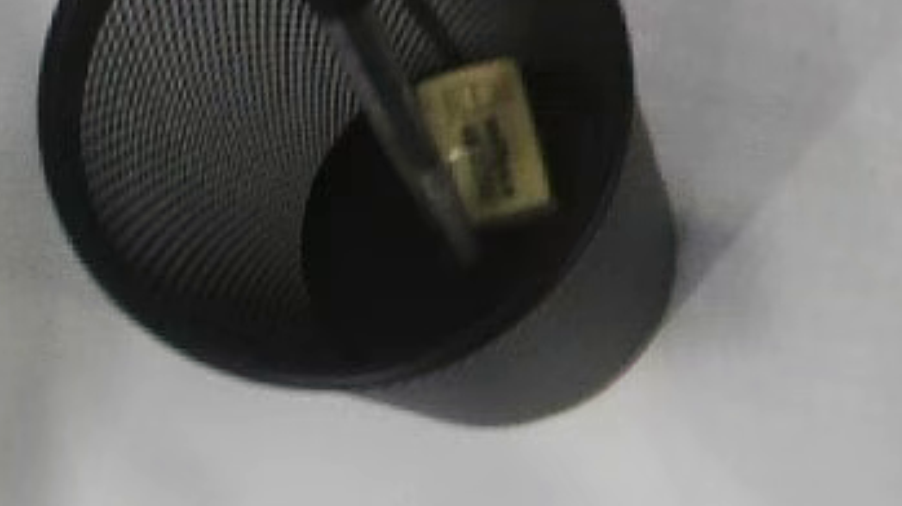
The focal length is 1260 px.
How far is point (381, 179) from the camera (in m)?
0.270
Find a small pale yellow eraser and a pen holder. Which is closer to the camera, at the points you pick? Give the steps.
Small pale yellow eraser: at (479, 112), depth: about 26.1 cm
Pen holder: at (226, 194), depth: about 22.9 cm
Comparison: 22.9 < 26.1
Closer to the camera: pen holder
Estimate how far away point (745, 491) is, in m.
0.265
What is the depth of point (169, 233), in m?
0.199
